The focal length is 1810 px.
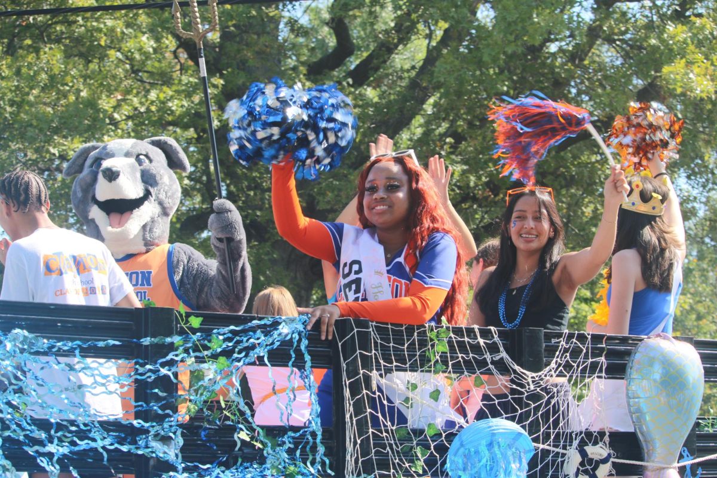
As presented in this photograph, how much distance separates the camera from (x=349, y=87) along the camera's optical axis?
22.4 metres

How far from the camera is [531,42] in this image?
1748 cm

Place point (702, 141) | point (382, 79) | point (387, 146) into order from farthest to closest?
point (382, 79) > point (702, 141) > point (387, 146)

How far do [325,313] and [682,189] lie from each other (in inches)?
564

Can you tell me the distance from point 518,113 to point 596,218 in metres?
11.8

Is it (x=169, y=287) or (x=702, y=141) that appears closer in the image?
(x=169, y=287)

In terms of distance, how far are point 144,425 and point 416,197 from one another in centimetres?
201

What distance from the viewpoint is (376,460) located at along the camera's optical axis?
19.8ft

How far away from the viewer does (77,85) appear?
18.9 metres

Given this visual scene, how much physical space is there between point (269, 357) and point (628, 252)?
107 inches

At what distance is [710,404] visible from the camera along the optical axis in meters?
23.0

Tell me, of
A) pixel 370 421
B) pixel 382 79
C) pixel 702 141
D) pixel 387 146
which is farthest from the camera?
pixel 382 79

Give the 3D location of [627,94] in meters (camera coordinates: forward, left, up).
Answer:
(18.33, -2.72, 1.47)

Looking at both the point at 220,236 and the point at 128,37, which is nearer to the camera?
the point at 220,236

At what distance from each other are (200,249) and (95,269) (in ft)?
40.5

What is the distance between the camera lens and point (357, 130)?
67.2ft

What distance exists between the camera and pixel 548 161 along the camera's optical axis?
19422 millimetres

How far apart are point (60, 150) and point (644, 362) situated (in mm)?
11870

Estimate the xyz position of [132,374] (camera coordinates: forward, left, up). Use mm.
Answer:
(5426, 677, -407)

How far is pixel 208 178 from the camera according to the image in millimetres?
20703

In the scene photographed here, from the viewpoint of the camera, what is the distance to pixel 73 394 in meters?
6.27

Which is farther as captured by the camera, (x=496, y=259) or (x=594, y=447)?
(x=496, y=259)

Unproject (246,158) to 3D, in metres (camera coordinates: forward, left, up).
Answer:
(6.68, 0.41, 0.30)
